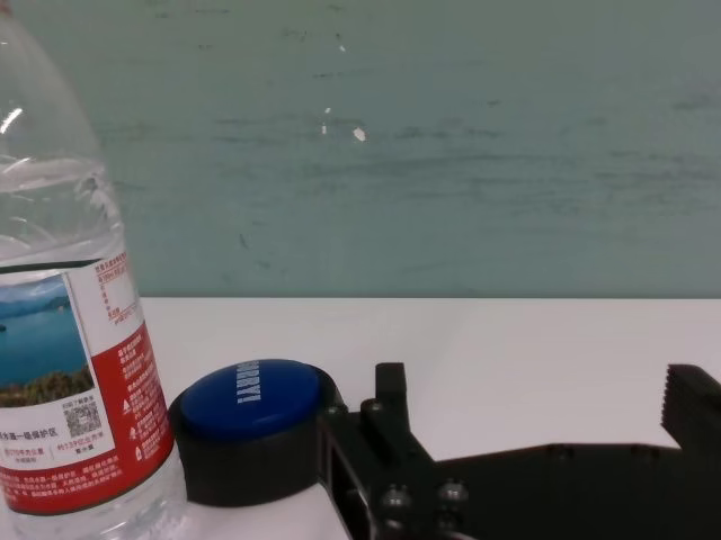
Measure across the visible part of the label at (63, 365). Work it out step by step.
Actual span ≈ 8.1 cm
Edges: (42, 280), (97, 503)
Span in pixels = sqrt((97 - 42)^2 + (503 - 280)^2) = 230 px
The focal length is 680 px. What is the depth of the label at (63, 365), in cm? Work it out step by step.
Distance = focal length * actual span / span in pixels = 680 * 8.1 / 230 = 23.9 cm
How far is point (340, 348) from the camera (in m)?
0.438
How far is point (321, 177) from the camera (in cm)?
50.0
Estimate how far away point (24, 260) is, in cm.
21.2
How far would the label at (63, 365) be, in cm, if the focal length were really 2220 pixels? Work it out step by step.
Distance = focal length * actual span / span in pixels = 2220 * 8.1 / 230 = 78.2 cm
